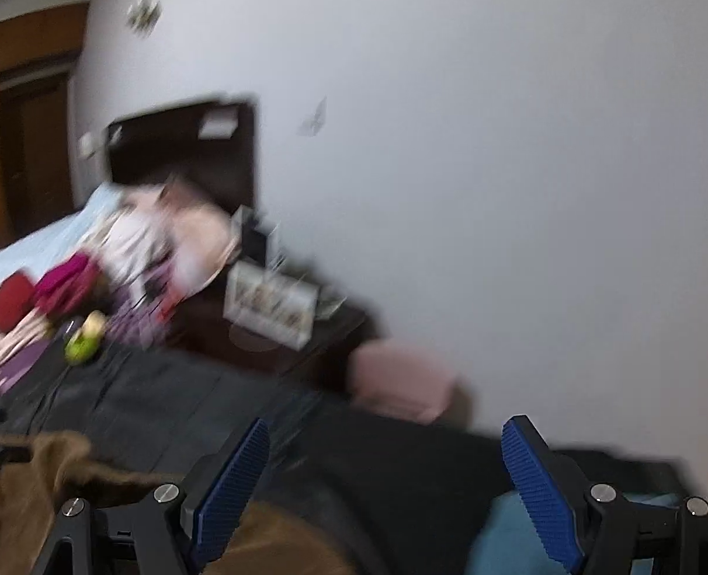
[INFO] depth to the spot at (92, 387): 47.5cm
[INFO] the spot at (218, 113) distance from viewpoint: 115.4cm
[INFO] estimated 3D distance, the spot at (283, 562) to the spot at (387, 202): 83.5cm
